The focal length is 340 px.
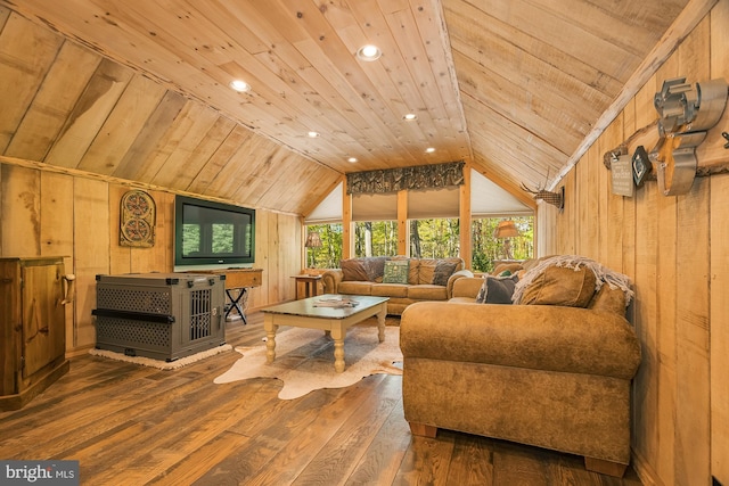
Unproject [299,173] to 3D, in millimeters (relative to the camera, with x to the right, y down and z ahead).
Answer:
(-1059, -1123, 5473)

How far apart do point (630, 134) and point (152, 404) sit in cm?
304

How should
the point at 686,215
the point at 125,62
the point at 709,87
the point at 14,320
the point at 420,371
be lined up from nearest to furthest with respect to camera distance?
1. the point at 709,87
2. the point at 686,215
3. the point at 420,371
4. the point at 14,320
5. the point at 125,62

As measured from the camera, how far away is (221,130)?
3807 mm

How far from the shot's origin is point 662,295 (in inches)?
51.4

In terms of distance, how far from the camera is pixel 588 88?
1.71 m

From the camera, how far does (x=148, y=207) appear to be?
152 inches

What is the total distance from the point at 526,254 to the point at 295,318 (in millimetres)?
4566

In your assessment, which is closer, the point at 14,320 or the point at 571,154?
the point at 14,320

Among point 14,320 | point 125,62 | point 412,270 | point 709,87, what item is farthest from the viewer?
point 412,270

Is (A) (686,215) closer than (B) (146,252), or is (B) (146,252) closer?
(A) (686,215)

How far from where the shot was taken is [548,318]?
1.52 m

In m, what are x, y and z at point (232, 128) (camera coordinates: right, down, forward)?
(-1.51, -1.32, 3.89)

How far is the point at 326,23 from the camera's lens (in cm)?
207

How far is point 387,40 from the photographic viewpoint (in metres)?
2.25

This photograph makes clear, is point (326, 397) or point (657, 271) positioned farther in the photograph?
point (326, 397)

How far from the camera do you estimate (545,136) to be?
2662 mm

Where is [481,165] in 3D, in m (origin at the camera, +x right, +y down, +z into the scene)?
(1.85, -1.23, 5.36)

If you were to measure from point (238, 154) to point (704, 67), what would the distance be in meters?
4.28

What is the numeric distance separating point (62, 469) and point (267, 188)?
166 inches

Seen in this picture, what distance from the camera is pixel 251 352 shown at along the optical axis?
322 cm

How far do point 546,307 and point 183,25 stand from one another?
261 cm

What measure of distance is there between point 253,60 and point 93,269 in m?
2.60
